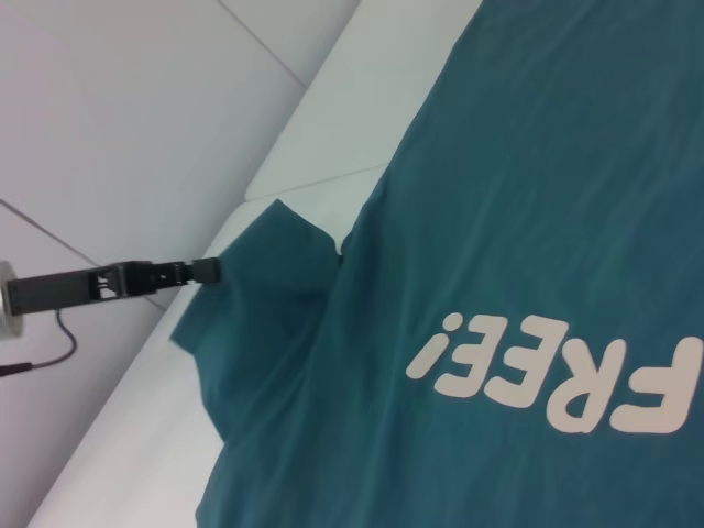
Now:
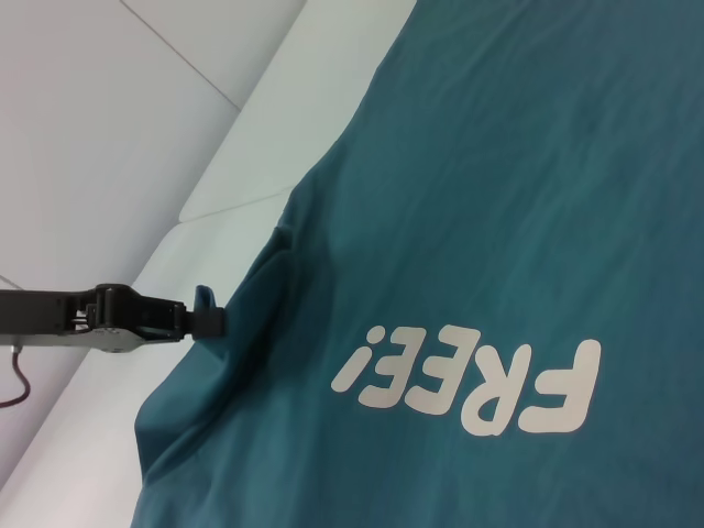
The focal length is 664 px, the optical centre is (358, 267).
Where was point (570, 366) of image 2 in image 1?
[668, 364]
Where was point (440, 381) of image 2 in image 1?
[523, 373]
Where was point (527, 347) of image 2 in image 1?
[621, 342]
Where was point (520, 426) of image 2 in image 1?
[613, 424]
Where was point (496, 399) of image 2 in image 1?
[586, 395]
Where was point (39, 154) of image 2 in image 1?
[111, 131]
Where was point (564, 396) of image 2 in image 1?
[662, 396]
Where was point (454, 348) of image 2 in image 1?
[539, 339]
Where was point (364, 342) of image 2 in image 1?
[440, 329]
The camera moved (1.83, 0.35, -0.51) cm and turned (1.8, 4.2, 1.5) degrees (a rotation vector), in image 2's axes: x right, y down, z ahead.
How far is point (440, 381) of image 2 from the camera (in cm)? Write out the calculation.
In image 1: (523, 373)
Lens distortion: small
Corrected for the turn = (523, 373) rotated by (-1.8, -4.2, -1.5) degrees = (476, 389)
Shift in x = 476 - 440 = 36 px
Pixels from centre = 476 - 358 = 118 px
Depth = (focal length * move right - pixels from centre * move ahead) / shift = (664 * 1.83 - 118 * (-0.51)) / 36 = (1215.12 - (-60.18)) / 36 = 1275.3 / 36 = 35.4 cm
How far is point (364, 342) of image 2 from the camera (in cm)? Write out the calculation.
In image 1: (440, 329)
Lens distortion: small
Corrected for the turn = (440, 329) rotated by (-1.8, -4.2, -1.5) degrees = (393, 348)
Shift in x = 393 - 364 = 29 px
Pixels from centre = 393 - 358 = 35 px
Depth = (focal length * move right - pixels from centre * move ahead) / shift = (664 * 1.83 - 35 * (-0.51)) / 29 = (1215.12 - (-17.85)) / 29 = 1232.97 / 29 = 42.5 cm
